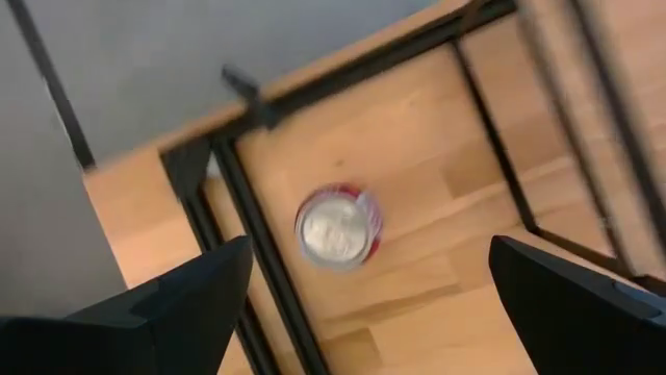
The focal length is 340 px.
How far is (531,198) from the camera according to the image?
32.8 centimetres

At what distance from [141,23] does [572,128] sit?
1007mm

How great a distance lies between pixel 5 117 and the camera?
0.975 meters

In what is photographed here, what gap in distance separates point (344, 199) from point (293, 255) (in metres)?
0.156

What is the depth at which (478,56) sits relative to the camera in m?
0.324

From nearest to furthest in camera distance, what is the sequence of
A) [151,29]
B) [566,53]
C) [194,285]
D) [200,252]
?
[194,285] < [566,53] < [200,252] < [151,29]

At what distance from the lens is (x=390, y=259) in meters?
0.351

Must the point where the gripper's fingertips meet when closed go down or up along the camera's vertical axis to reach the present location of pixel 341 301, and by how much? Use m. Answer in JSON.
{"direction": "down", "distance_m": 0.100}

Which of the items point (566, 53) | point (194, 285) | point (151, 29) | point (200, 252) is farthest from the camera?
point (151, 29)

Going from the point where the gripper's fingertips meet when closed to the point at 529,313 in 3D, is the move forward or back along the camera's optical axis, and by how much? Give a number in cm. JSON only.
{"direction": "back", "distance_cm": 2.4}

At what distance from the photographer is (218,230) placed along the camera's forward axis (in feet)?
1.210

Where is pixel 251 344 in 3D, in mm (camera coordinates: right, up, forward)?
(-91, -164, 359)

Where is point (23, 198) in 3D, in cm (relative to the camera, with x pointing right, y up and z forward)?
(-93.2, -2.2, 99.4)

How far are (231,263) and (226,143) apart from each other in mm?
279

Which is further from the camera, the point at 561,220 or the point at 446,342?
the point at 446,342

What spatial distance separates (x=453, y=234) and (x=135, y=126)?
91.0cm

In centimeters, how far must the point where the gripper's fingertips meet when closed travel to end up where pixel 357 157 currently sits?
24.4

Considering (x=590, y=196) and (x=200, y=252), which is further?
(x=200, y=252)

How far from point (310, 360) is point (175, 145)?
27.0cm

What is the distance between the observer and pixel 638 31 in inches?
11.96

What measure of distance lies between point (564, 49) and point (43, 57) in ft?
4.090

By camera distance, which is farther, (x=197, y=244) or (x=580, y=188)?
(x=197, y=244)

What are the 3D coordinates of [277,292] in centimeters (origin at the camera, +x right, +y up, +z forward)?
(-6.3, -10.8, 35.9)

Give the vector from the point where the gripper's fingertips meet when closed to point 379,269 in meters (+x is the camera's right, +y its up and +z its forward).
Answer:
(0.035, -0.063, 0.244)

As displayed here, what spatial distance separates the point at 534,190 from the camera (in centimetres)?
32.7

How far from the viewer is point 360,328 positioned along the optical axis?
1.187 feet

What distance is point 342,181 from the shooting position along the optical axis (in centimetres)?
35.2
